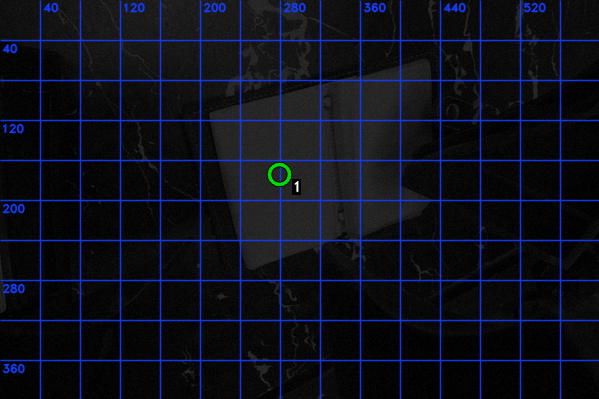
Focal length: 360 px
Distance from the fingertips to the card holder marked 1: 7 cm.
